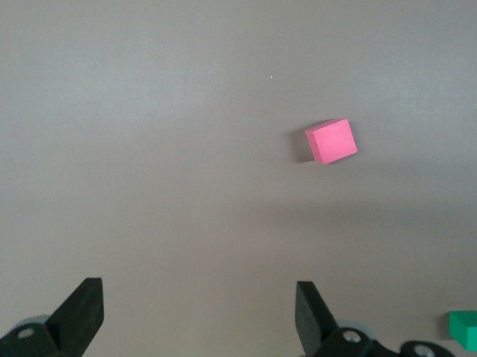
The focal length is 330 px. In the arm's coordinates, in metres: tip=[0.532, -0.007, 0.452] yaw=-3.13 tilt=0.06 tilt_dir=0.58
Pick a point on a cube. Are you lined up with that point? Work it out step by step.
Cube: pixel (331, 141)
Spot straight below the gripper: (227, 178)
Error right in the picture ≈ 0.174 m
Error up in the picture ≈ 0.068 m
Picture right, in the arm's axes = (cos(yaw), sin(yaw)) = (cos(-3.13), sin(-3.13)) = (-1.000, -0.012)
Picture up, in the arm's axes = (-sin(yaw), cos(yaw)) = (0.012, -1.000)
Move = error right · picture right + error up · picture up = 0.174 · (-1.000, -0.012) + 0.068 · (0.012, -1.000) = (-0.173, -0.070) m
Target = tip + move = (0.532, -0.007) + (-0.173, -0.070) = (0.359, -0.077) m
Length of the move = √((-0.173)² + (-0.070)²) = 0.187 m
Lined up (within 0.02 m)? 0.187 ≥ 0.02, so no
